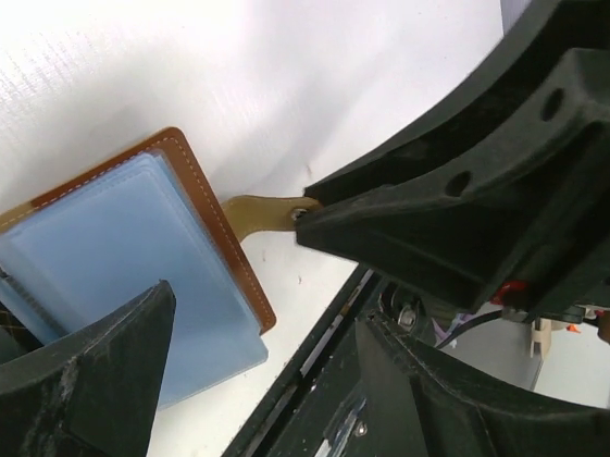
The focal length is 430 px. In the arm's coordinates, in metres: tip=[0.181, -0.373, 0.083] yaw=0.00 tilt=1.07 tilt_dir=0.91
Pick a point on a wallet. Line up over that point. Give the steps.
Wallet: pixel (49, 267)
Where the gripper would land: (203, 306)
Error right in the picture ≈ -0.051 m
Error up in the picture ≈ 0.019 m
Picture right, in the arm's axes = (cos(yaw), sin(yaw)) = (cos(0.00), sin(0.00)) = (1.000, 0.000)
Picture up, in the arm's axes = (-sin(yaw), cos(yaw)) = (0.000, 1.000)
Move = error right * picture right + error up * picture up = -0.051 * (1.000, 0.000) + 0.019 * (0.000, 1.000) = (-0.051, 0.019) m
Target = tip + move = (0.181, -0.373) + (-0.051, 0.019) = (0.130, -0.354) m
Length of the move = sqrt((-0.051)^2 + 0.019^2) = 0.054 m
Lined up to begin with (within 0.02 m)? 0.054 >= 0.02, so no
